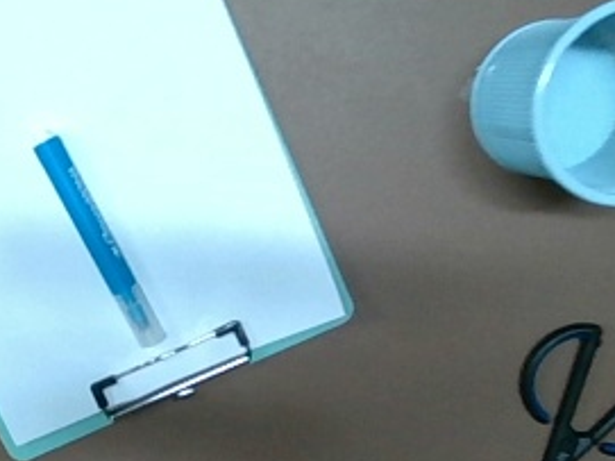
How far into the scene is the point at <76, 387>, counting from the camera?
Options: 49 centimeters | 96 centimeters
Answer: 49 centimeters
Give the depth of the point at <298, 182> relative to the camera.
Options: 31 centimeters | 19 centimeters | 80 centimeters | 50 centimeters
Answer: 50 centimeters
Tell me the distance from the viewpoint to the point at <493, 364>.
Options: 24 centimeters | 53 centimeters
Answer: 53 centimeters
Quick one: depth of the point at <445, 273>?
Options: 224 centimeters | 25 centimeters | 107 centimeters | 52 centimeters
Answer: 52 centimeters
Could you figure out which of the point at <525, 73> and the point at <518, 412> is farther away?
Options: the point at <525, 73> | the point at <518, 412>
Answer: the point at <518, 412>
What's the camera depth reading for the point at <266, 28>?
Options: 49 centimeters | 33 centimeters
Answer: 49 centimeters
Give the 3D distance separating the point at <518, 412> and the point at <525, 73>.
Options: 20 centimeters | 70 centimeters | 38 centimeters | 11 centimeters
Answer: 20 centimeters
